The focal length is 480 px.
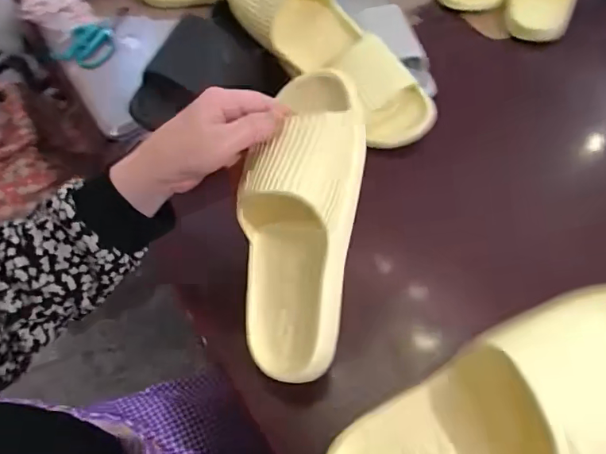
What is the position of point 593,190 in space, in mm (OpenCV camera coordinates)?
(627, -78, 1064)

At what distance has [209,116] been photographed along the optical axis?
365mm

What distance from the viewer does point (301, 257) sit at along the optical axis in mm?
407

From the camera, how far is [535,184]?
42.42 inches

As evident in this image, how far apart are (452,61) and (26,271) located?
793mm

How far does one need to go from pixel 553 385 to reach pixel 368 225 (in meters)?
0.923

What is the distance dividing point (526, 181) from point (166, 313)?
938 mm

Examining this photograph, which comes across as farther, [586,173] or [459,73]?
[586,173]

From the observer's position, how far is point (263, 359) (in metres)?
0.407

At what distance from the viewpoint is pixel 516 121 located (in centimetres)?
98.9

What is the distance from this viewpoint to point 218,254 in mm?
544

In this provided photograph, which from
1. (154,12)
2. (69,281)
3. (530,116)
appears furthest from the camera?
(530,116)

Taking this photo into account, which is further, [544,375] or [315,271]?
[315,271]

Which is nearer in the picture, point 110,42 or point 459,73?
point 110,42

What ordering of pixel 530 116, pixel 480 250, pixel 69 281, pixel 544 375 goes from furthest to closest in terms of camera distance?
1. pixel 480 250
2. pixel 530 116
3. pixel 69 281
4. pixel 544 375

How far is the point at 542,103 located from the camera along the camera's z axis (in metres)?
0.948

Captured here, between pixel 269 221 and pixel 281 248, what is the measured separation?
0.082 ft

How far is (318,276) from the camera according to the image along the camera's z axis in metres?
0.393

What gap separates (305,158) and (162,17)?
514 millimetres

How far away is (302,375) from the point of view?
39.2 centimetres

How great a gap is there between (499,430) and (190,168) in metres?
0.298

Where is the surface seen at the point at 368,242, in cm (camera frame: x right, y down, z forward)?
(16.4, 3.9, 122.6)

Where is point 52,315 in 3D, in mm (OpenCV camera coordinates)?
(-213, 75, 403)
